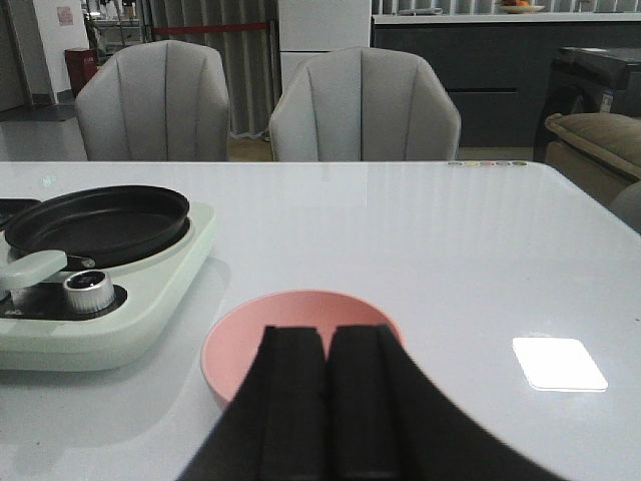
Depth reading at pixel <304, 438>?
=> Roughly 3 inches from the viewpoint.
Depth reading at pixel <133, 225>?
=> Roughly 20 inches from the viewpoint.
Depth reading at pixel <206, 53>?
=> Roughly 61 inches from the viewpoint.
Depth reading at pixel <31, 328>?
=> Roughly 14 inches from the viewpoint.
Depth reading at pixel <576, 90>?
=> Roughly 75 inches from the viewpoint.
